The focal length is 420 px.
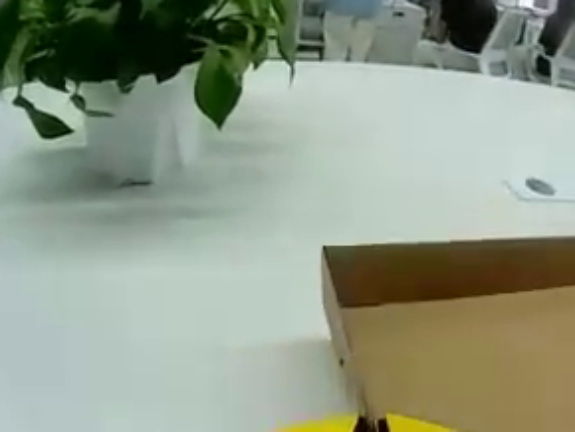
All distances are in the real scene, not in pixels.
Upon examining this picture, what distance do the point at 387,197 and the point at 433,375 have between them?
0.883 ft

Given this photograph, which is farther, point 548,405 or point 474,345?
point 474,345

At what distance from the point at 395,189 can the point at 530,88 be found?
0.703 metres

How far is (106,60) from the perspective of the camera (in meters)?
0.326

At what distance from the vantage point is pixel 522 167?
0.501 m

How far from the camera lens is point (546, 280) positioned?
0.821ft

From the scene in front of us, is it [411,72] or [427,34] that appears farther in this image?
[427,34]

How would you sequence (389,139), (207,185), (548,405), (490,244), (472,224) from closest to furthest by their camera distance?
(548,405)
(490,244)
(472,224)
(207,185)
(389,139)

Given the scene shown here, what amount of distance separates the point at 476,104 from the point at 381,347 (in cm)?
65.6

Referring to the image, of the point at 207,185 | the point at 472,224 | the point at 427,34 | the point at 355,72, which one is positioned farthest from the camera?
the point at 427,34

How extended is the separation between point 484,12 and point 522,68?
86.4cm

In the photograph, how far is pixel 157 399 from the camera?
0.238 m

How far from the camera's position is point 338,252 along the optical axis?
0.794 feet

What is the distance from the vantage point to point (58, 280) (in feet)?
1.073

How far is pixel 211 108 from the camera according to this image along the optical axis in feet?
1.140

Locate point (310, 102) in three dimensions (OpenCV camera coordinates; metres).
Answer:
(0.034, -0.191, 0.685)

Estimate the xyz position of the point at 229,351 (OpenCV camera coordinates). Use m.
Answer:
(-0.042, 0.090, 0.271)

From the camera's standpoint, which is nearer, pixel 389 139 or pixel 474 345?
pixel 474 345

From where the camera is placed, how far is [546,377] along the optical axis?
0.552 ft

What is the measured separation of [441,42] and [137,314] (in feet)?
8.346

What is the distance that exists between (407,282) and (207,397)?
145 mm

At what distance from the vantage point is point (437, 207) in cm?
41.6

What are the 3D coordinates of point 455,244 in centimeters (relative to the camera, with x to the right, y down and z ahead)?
(10.2, 1.8, 24.2)
